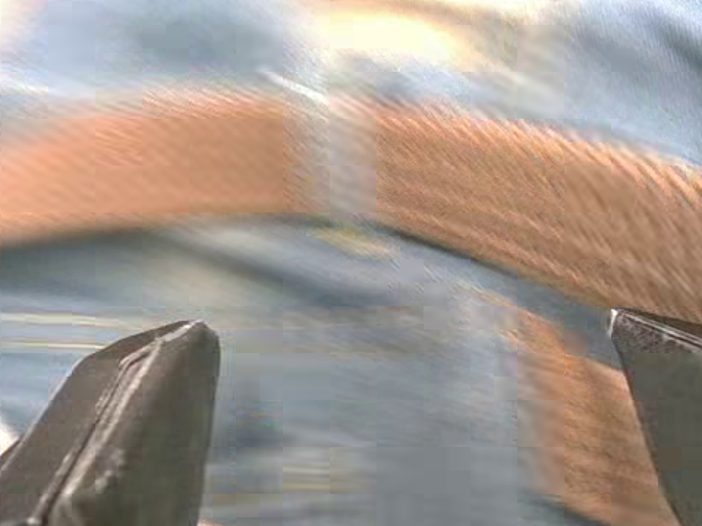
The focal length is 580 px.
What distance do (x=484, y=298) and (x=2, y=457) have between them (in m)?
0.095

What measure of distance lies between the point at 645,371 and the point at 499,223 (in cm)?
4.4

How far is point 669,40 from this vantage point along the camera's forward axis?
12.8 cm

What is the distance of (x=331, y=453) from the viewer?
13.8 cm

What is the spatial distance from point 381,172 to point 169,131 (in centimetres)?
5.6

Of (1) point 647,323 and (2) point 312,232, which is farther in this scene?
(2) point 312,232

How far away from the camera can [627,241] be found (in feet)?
0.345

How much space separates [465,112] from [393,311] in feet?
0.158

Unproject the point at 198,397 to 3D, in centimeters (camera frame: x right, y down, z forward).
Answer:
(-2.4, 2.1, 8.9)

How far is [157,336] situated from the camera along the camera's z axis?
0.283 feet

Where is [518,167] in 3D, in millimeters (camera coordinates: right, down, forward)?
(34, -19, 117)

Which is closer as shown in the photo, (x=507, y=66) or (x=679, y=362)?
(x=679, y=362)

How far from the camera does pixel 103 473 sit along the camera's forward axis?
60 millimetres

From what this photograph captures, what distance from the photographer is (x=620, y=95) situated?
0.127 meters

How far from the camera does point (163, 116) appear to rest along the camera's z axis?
0.487 feet

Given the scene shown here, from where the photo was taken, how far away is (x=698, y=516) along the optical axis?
2.90 inches

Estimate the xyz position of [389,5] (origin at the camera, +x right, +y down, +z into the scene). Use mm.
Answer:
(10, -70, 157)

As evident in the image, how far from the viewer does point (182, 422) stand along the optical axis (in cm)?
8.0

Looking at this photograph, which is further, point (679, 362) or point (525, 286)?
point (525, 286)

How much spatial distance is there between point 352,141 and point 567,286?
0.060 meters
